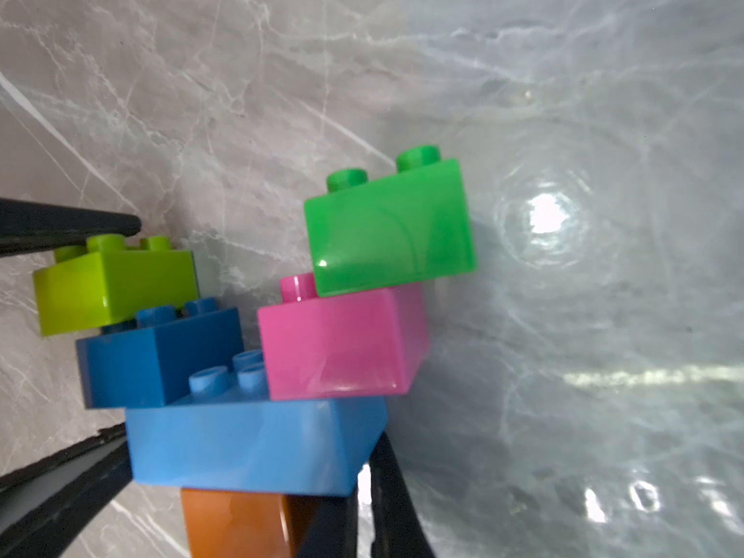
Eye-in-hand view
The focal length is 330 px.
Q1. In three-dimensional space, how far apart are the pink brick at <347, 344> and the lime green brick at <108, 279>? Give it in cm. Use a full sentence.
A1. A string stretched from the pink brick at <347, 344> to the lime green brick at <108, 279> would measure 7.4 cm.

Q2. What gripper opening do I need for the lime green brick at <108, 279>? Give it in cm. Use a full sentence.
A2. The lime green brick at <108, 279> has a width of 2.4 cm.

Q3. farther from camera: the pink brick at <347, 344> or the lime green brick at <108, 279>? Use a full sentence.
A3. Between the lime green brick at <108, 279> and the pink brick at <347, 344>, the one that lies farther from the camera is the lime green brick.

